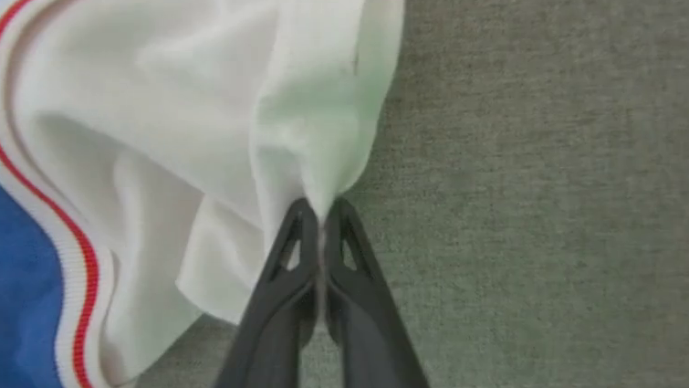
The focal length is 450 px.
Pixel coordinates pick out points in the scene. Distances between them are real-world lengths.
Any idea how far point column 193, row 52 is from point column 465, row 226?
Answer: About 74 millimeters.
Distance from camera to point column 93, row 273: does it exceed 57 millimeters? Yes or no?
Answer: Yes.
Is point column 118, row 137 nearer the camera than point column 465, row 226, or is it the reverse?
Answer: Point column 118, row 137.
At what distance from the camera does point column 568, row 213 appear?
Answer: About 110 millimeters.
What's the depth to point column 161, row 45?
Answer: About 93 millimeters.
Depth of point column 193, row 52 from the viewer?
Answer: About 90 millimeters.
